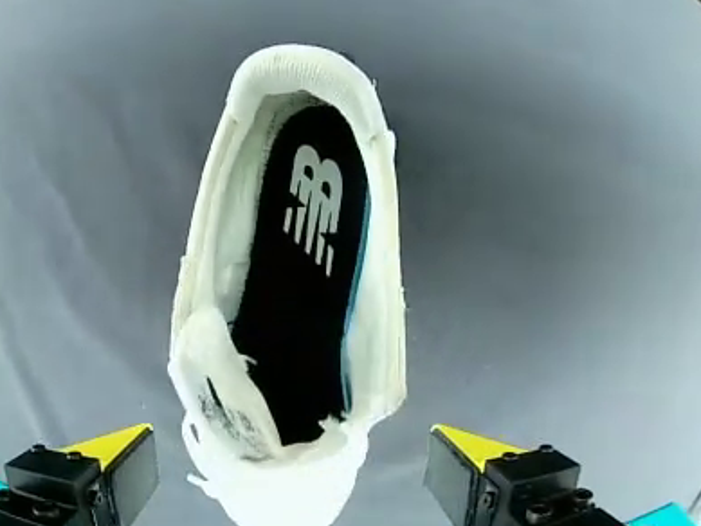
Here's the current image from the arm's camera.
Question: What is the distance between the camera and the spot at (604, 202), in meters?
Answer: 0.236 m

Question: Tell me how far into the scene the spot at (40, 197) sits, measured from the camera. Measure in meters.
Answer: 0.201 m

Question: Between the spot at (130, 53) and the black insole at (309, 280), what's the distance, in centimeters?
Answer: 19.3 cm

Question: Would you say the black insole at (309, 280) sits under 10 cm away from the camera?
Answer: Nope

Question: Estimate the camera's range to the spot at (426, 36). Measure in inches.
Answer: 8.2 in

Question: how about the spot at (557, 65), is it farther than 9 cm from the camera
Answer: Yep

